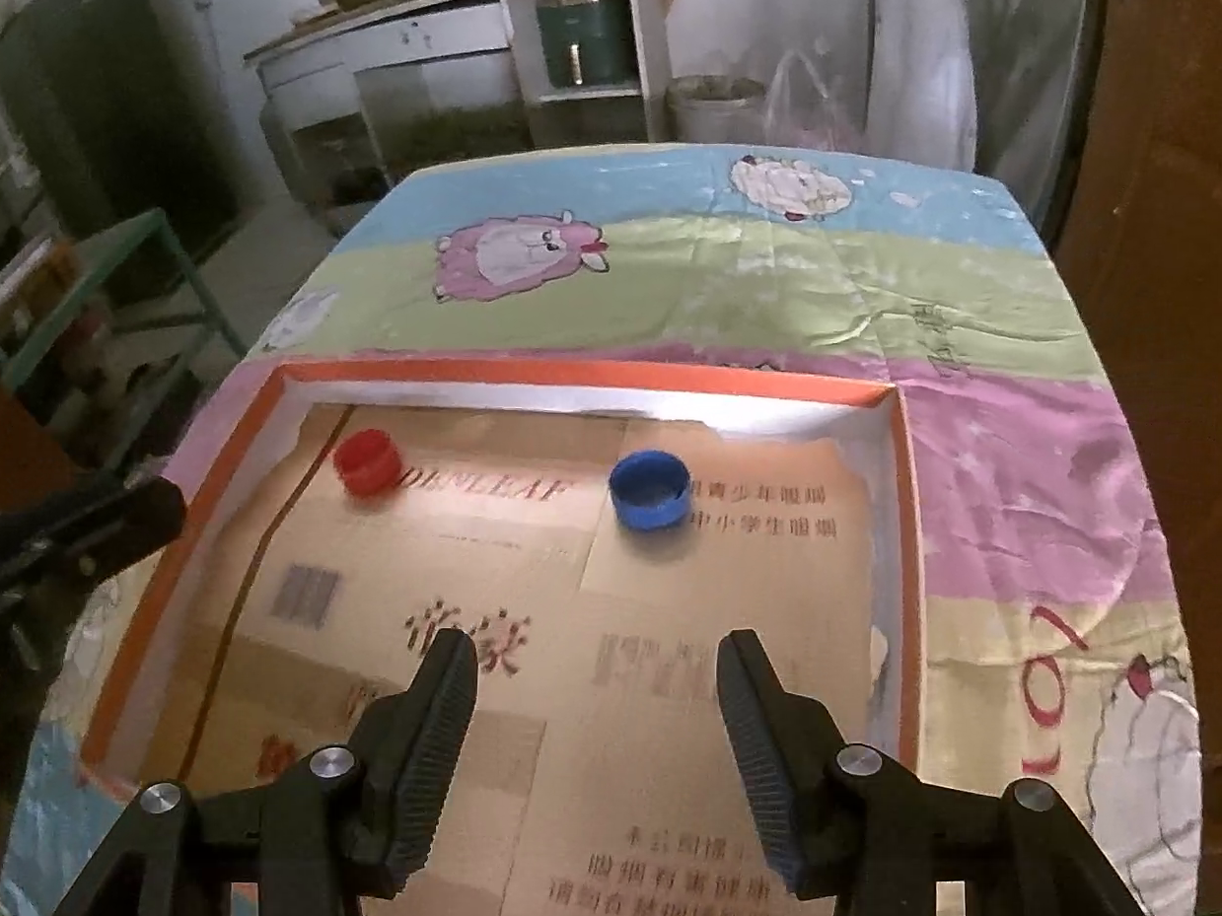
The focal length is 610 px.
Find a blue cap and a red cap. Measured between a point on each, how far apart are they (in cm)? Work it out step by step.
Blue cap: pixel (648, 484), depth ≈ 22.7 cm
Red cap: pixel (368, 466), depth ≈ 25.5 cm
Difference across the image ≈ 12.1 cm
Depth difference = 25.5 - 22.7 = 2.8 cm
Straight-line distance = √(difference across the image² + depth difference²) = √(12.1² + 2.8²) = 12.4 cm
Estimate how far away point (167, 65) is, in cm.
157.9
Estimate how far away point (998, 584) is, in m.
0.194
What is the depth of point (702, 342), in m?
0.291
